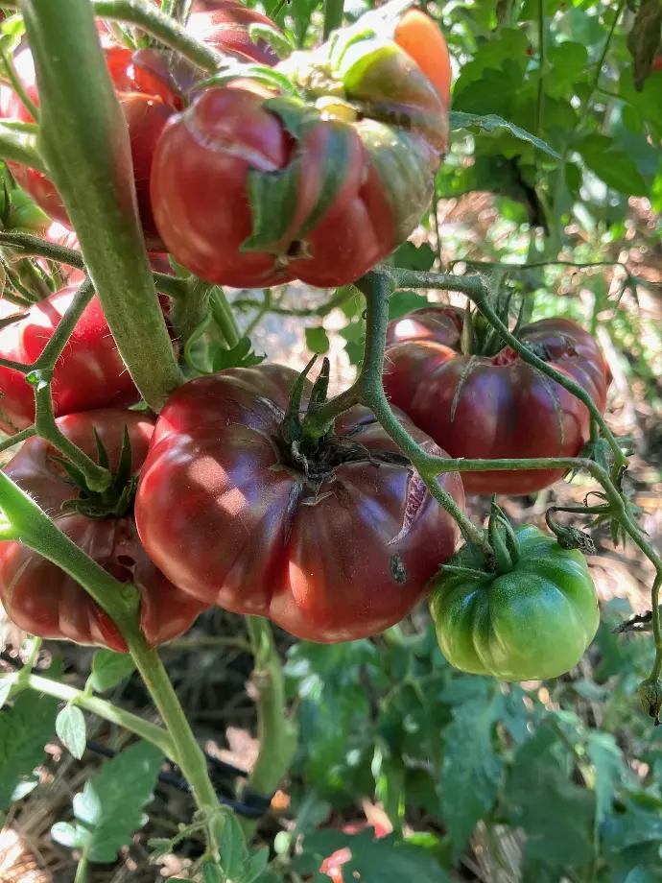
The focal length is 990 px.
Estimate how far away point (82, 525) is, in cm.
38.2
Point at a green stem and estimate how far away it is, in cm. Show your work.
Pixel: (380, 403)
Edges: (357, 282), (489, 559)
Apparent size = √((489 - 357)² + (559 - 282)²) = 307 px
Real size ≈ 9.7 cm
Distance = focal length × real size / apparent size = 990 × 9.7 / 307 = 31.3 cm
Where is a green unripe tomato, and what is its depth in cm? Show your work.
Pixel: (518, 611)
Edges: (437, 634), (595, 592)
Apparent size = √((595 - 437)² + (634 - 592)²) = 163 px
Real size ≈ 5.2 cm
Distance = focal length × real size / apparent size = 990 × 5.2 / 163 = 31.6 cm
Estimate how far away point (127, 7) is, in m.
0.274
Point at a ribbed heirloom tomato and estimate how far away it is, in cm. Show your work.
Pixel: (288, 512)
Edges: (150, 448), (429, 575)
Apparent size = √((429 - 150)² + (575 - 448)²) = 307 px
Real size ≈ 10.3 cm
Distance = focal length × real size / apparent size = 990 × 10.3 / 307 = 33.2 cm
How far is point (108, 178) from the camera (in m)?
0.280
